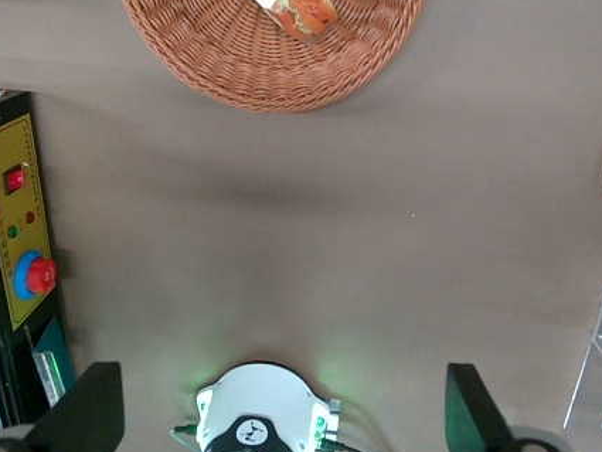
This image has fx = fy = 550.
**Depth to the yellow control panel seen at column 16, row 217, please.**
25 inches

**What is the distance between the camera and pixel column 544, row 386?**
29 inches

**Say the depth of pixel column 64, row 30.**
24 inches

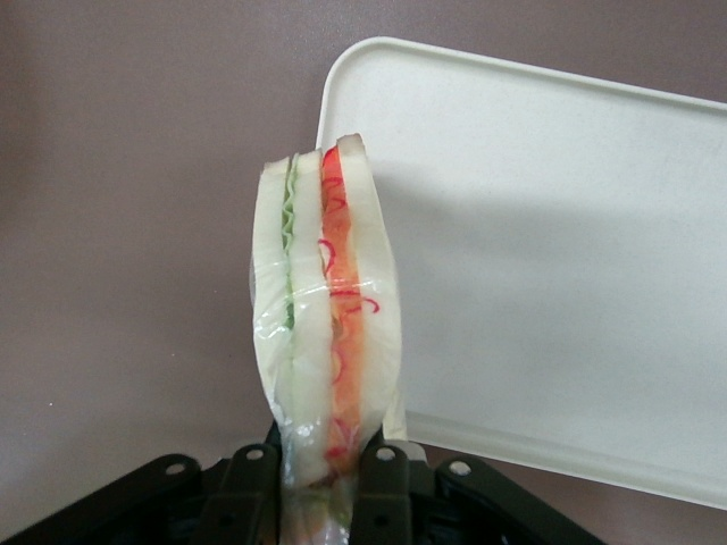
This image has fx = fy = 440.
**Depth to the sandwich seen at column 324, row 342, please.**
5 inches

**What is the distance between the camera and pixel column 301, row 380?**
5 inches

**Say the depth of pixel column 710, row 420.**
12 inches

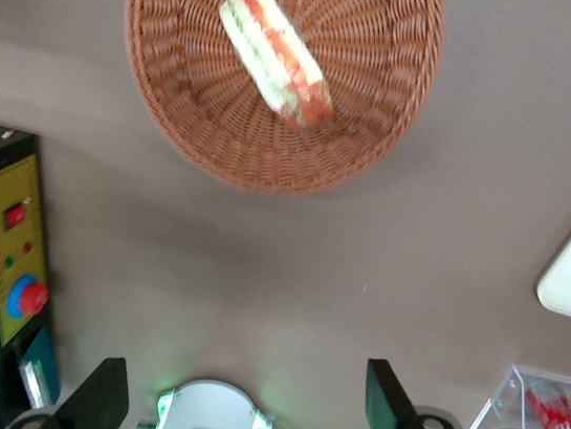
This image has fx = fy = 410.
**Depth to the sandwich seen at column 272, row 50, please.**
13 inches

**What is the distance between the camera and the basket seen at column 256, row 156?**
18 inches

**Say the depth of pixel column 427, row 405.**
25 inches

